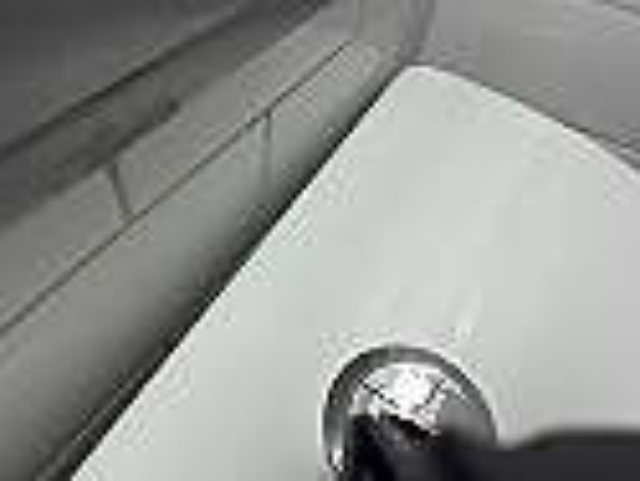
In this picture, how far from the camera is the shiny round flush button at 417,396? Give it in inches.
7.0 inches
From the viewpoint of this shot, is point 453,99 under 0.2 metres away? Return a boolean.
False
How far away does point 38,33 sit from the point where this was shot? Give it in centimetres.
9.7 centimetres
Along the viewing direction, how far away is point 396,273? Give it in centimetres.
21.6 centimetres
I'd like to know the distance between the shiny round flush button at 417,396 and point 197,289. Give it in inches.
4.5 inches
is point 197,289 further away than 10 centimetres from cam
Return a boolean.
True
